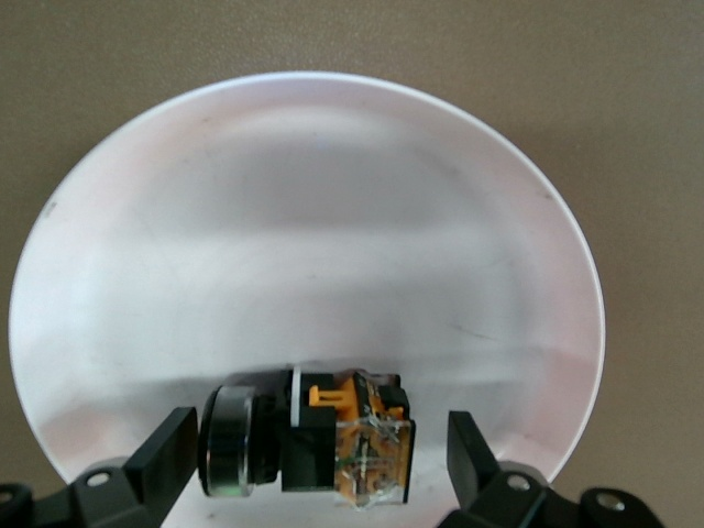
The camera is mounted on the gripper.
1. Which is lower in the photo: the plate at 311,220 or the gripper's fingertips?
The gripper's fingertips.
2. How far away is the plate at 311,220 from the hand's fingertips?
7.9 centimeters.
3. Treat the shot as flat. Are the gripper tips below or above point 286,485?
Above.
